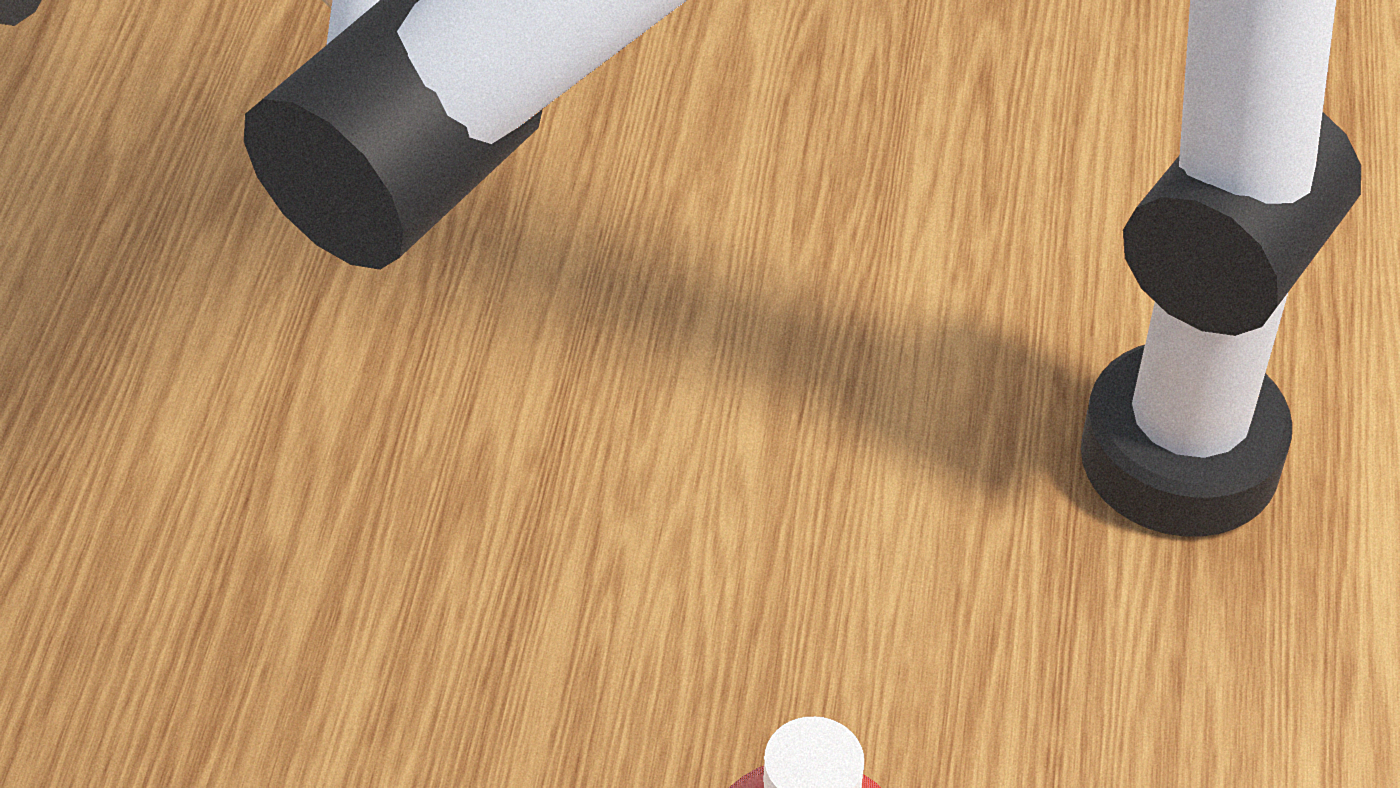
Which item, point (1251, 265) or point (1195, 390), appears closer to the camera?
point (1251, 265)

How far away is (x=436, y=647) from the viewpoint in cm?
97.7

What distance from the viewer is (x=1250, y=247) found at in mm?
877

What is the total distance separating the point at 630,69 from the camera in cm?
118.9

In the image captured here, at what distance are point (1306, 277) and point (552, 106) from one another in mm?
363

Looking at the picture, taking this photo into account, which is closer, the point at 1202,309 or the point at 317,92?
the point at 317,92

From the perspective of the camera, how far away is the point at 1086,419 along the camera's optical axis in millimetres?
1023

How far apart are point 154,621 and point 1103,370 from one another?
0.406 metres

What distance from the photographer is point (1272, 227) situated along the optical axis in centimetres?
87.9

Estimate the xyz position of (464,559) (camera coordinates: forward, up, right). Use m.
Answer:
(1.004, -0.068, -0.097)

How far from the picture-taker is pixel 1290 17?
82.1 cm

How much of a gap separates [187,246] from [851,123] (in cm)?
31.7

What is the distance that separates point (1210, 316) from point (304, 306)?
1.342ft

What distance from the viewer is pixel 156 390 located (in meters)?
1.060

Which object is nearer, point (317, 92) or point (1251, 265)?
point (317, 92)

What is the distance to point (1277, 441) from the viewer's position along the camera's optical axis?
1.000 metres

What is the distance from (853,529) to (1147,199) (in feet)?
0.658

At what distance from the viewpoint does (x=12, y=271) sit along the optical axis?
3.622 ft

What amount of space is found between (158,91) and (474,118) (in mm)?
483

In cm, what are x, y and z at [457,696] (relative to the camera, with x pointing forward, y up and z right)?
(96.2, -11.9, -9.6)

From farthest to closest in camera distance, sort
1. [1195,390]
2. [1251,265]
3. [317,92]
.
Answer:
1. [1195,390]
2. [1251,265]
3. [317,92]

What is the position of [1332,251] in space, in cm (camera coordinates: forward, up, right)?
(111.5, 6.5, 28.9)

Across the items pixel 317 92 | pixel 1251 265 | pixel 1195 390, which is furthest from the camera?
pixel 1195 390
